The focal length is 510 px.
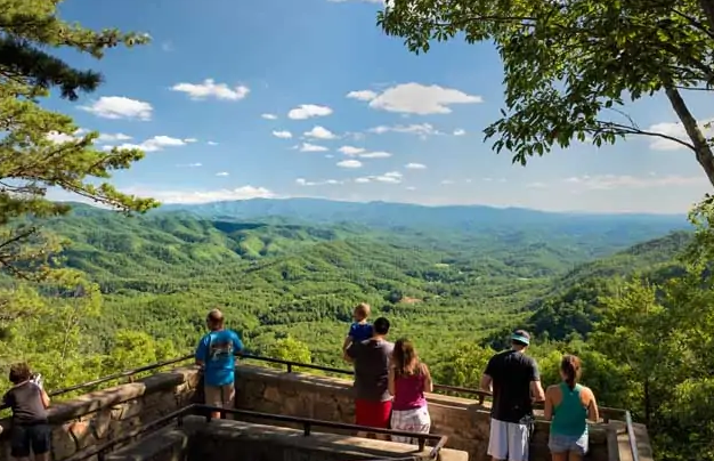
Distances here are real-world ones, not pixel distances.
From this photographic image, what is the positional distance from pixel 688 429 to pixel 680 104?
12.6 m

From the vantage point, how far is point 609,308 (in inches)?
742

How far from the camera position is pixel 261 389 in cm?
690

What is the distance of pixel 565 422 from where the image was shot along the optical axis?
14.8ft

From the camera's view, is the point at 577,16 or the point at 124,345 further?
the point at 124,345

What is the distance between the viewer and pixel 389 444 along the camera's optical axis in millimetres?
4743

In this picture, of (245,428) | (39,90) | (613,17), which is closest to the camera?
(613,17)

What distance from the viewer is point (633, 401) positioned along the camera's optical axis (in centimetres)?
1781

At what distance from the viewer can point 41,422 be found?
4.46m

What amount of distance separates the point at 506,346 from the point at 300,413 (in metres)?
51.3

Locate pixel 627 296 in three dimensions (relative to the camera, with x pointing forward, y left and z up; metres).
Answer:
(18.50, -9.98, -2.42)

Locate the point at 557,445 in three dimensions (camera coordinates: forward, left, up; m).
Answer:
(4.53, -1.81, -1.95)

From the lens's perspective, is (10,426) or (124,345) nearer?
(10,426)

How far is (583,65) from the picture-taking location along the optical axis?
5013 millimetres

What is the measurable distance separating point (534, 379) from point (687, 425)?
1151 centimetres

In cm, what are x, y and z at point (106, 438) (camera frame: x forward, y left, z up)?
(549, 271, -226)

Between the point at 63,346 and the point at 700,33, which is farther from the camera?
the point at 63,346

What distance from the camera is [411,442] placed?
507 centimetres

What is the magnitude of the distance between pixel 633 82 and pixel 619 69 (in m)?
0.18

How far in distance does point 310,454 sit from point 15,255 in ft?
31.7

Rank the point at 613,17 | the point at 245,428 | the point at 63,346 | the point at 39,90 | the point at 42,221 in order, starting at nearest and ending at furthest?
the point at 613,17 → the point at 245,428 → the point at 39,90 → the point at 42,221 → the point at 63,346

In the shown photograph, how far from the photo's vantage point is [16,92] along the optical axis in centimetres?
1024

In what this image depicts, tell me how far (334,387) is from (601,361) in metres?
16.5
